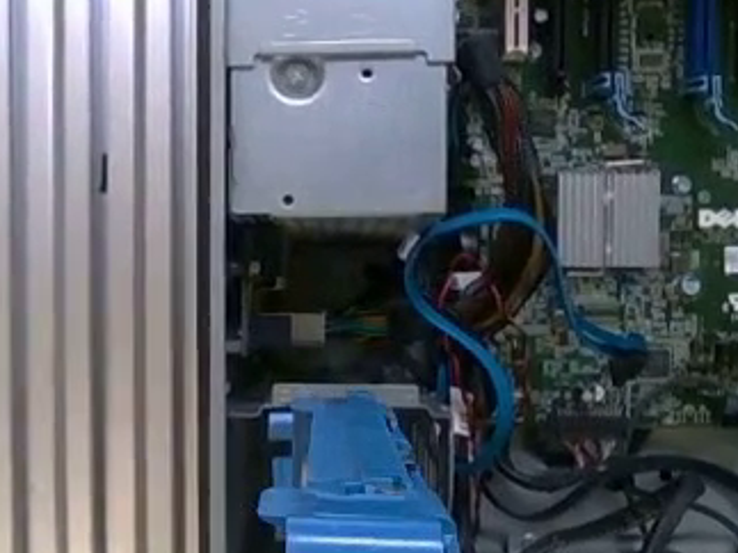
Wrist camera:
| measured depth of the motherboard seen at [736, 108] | 41.8 cm. |
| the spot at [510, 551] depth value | 42.0 cm. |
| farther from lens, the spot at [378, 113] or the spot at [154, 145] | The spot at [154, 145]. |
